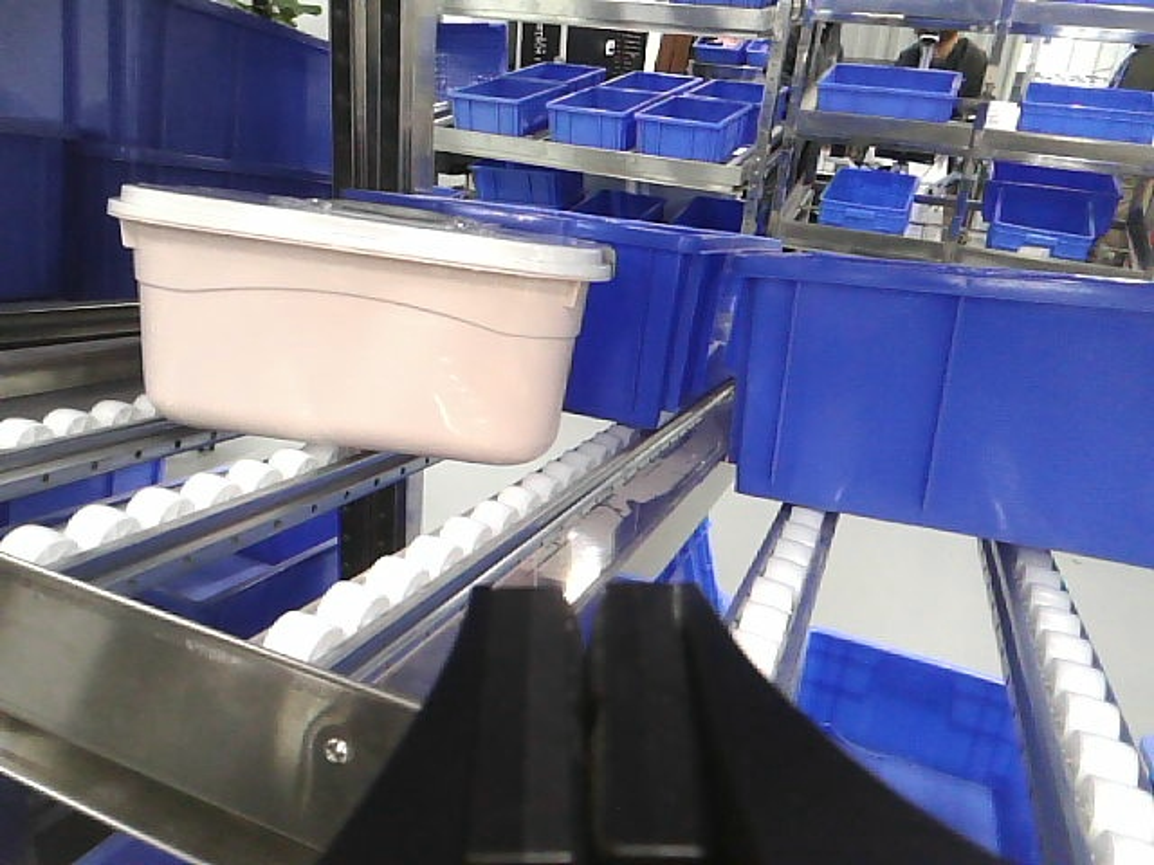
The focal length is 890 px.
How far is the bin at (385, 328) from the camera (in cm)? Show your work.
True size: about 27.1 cm
Edges: (140, 296), (573, 353)
Size in pixels = sqrt((573 - 140)^2 + (353 - 296)^2) = 437 px
Depth = focal length * true size / size in pixels = 890 * 27.1 / 437 = 55.2 cm
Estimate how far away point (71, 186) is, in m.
0.94
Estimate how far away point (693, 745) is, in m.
0.09
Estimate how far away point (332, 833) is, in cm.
31.4
